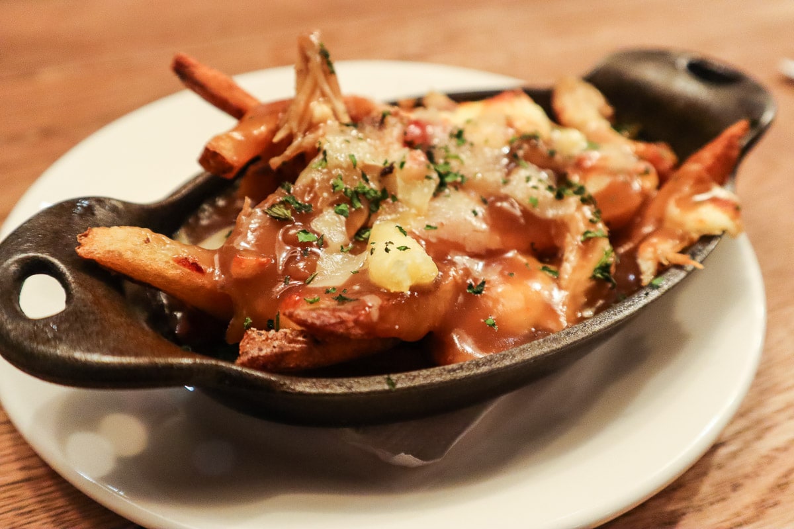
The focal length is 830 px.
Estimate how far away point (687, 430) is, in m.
0.237
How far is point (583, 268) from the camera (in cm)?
24.7
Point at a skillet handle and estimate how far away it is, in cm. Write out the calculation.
Pixel: (682, 96)
Edge pixels: (585, 76), (773, 118)
Apparent span = √((773 - 585)² + (118 - 76)²) = 193 px
Physical span ≈ 7.3 cm
Distance from the camera = focal length × physical span / apparent span = 830 × 7.3 / 193 = 31.4 cm
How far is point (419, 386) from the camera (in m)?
0.209
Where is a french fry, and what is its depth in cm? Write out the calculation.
Pixel: (302, 350)
Edge pixels: (241, 352), (397, 341)
Apparent span = √((397 - 241)² + (352 - 341)²) = 156 px
Physical span ≈ 4.0 cm
Distance from the camera = focal length × physical span / apparent span = 830 × 4.0 / 156 = 21.3 cm
